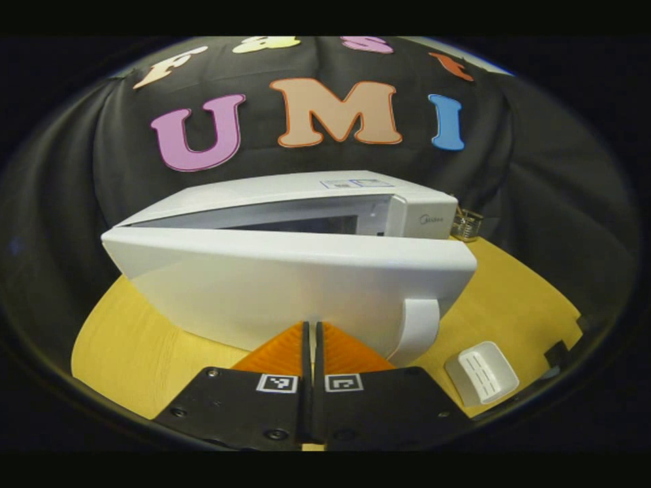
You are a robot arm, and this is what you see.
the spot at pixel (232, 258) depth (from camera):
116 mm
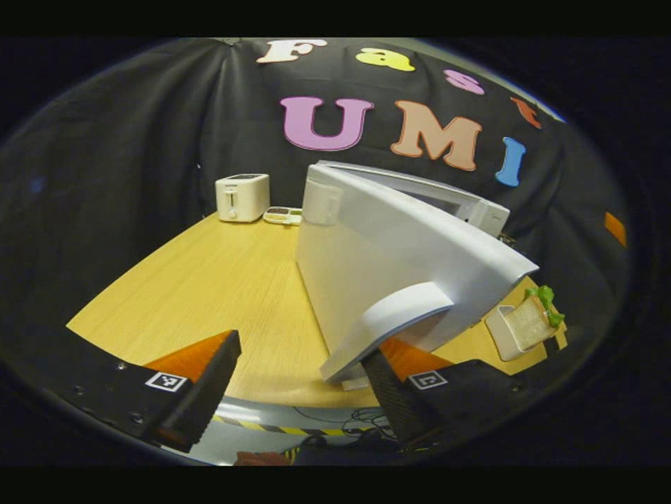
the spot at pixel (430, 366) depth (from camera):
97 mm
